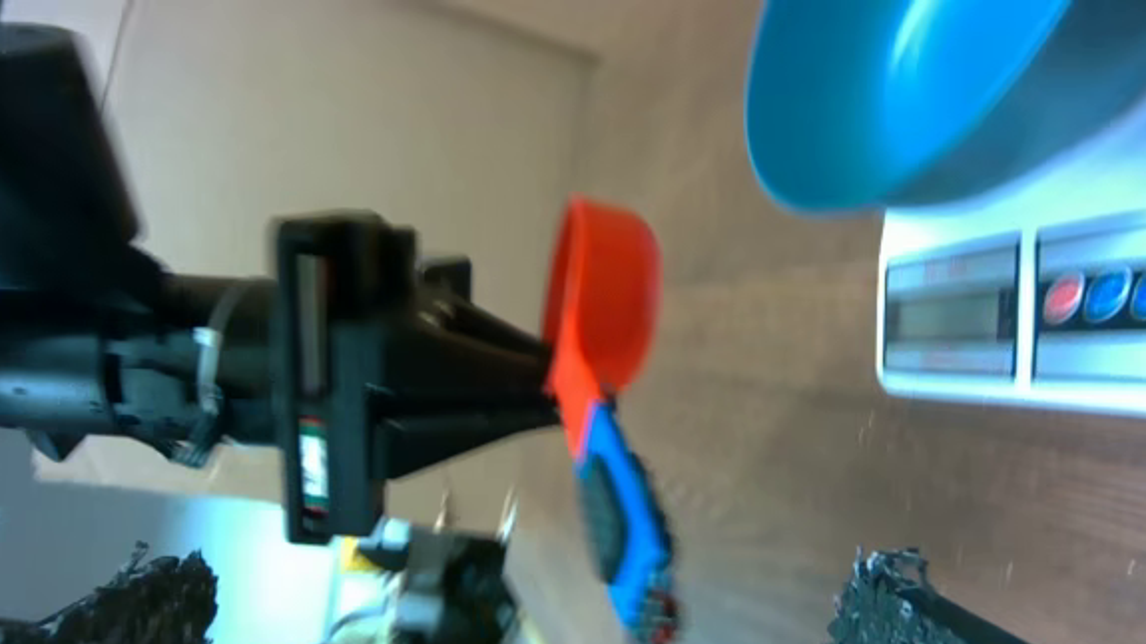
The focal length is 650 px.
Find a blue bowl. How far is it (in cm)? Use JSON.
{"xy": [919, 96], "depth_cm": 28.7}
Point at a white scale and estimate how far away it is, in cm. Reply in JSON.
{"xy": [1025, 286], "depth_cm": 24.5}
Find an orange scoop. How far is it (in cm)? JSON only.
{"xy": [604, 276], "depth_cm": 17.2}
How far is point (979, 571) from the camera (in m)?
0.264
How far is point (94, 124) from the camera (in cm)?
17.3
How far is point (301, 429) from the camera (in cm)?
18.4
